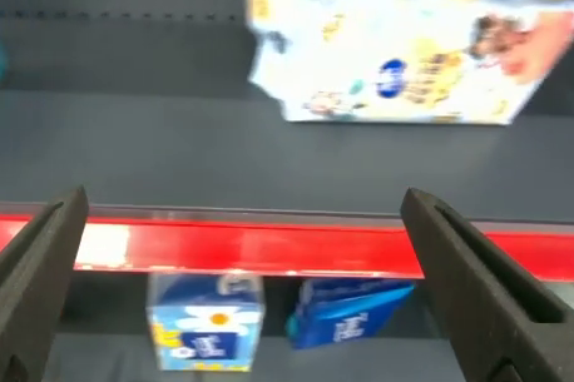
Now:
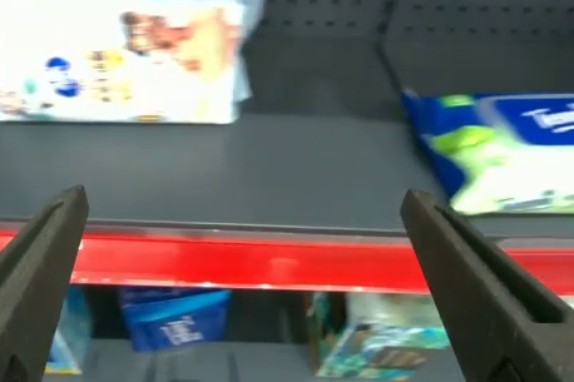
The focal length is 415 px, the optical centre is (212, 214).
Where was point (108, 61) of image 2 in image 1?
[445, 64]
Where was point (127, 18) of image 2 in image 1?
[481, 22]
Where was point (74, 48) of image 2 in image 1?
[413, 51]
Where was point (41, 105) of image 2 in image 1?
[354, 106]
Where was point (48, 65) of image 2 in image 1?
[383, 67]
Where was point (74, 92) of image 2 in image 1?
[394, 93]
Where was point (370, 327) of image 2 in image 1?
out of view
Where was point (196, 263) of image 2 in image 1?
[548, 256]
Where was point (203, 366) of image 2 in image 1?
[364, 362]
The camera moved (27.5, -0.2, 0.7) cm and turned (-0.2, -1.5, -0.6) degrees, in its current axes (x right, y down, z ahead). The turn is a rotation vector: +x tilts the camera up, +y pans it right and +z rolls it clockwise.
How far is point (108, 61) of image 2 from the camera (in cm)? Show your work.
In image 1: (445, 64)
Lens distortion: small
Without the rotation = (445, 64) rotated by (0.2, 1.5, 0.6) degrees = (461, 63)
Disparity in x = 461 − 108 = 353 px
Pixels from centre = 461 − 212 = 249 px
Depth = (focal length × move right − pixels from centre × move ahead) ÷ disparity = (415 × 27.5 − 249 × 0.7) ÷ 353 = (11412.5 − 174.3) ÷ 353 = 11238.2 ÷ 353 = 31.8 cm
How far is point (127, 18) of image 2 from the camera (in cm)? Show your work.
In image 1: (481, 22)
Lens distortion: small
Without the rotation = (481, 22) rotated by (0.2, 1.5, 0.6) degrees = (499, 20)
Disparity in x = 499 − 127 = 372 px
Pixels from centre = 499 − 212 = 287 px
Depth = (focal length × move right − pixels from centre × move ahead) ÷ disparity = (415 × 27.5 − 287 × 0.7) ÷ 372 = (11412.5 − 200.9) ÷ 372 = 11211.6 ÷ 372 = 30.1 cm
